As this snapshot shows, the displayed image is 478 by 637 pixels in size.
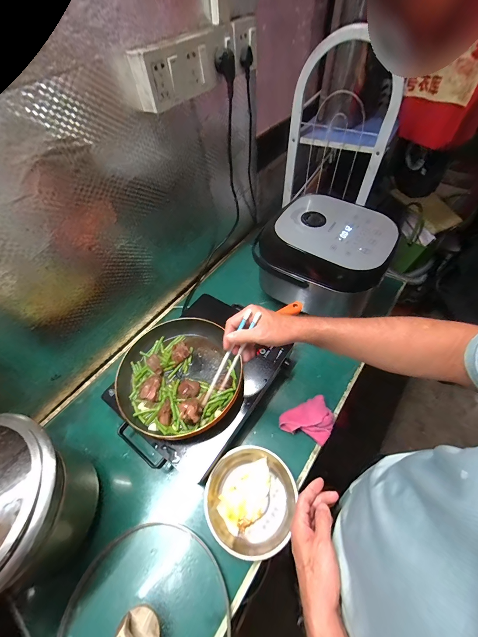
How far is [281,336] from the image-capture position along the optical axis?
41.0 cm

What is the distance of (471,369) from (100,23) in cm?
73.1

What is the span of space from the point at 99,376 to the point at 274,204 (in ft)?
2.898

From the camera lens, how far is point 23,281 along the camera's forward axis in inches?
19.40

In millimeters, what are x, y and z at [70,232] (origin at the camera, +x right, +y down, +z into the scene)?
(-332, -169, 514)

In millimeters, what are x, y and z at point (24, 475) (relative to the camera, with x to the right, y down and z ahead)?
(-317, 233, 385)

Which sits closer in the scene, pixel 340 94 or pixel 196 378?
pixel 196 378

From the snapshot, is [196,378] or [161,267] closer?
[196,378]

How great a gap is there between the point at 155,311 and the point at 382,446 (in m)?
1.385

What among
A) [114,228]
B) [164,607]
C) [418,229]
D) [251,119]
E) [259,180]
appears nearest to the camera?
[164,607]

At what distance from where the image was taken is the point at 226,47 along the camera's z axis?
0.567 meters

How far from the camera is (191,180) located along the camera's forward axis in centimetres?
73.9

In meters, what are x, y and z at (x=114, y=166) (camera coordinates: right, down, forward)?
(-0.258, -0.314, 0.539)

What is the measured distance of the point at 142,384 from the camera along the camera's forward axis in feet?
1.979

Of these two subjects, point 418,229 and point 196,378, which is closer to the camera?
point 196,378

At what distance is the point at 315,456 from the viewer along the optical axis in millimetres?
578

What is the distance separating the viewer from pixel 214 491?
558mm

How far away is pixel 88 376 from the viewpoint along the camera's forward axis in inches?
28.98

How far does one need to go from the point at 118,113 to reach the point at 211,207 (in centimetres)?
39.2

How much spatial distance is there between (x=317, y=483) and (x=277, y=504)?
149 millimetres

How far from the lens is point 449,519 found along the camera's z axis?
0.225 metres

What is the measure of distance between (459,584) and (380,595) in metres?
0.103

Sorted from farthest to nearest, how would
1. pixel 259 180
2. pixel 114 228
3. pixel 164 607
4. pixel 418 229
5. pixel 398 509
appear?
pixel 418 229 > pixel 259 180 > pixel 114 228 > pixel 164 607 > pixel 398 509
